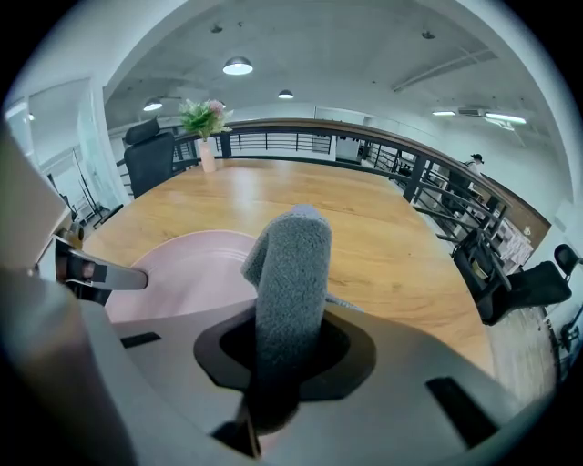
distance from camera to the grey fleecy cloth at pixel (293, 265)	2.7in
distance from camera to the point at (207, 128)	16.7in
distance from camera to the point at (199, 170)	22.2in
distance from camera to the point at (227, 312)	2.6in
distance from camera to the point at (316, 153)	193.5in
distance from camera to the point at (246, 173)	19.9in
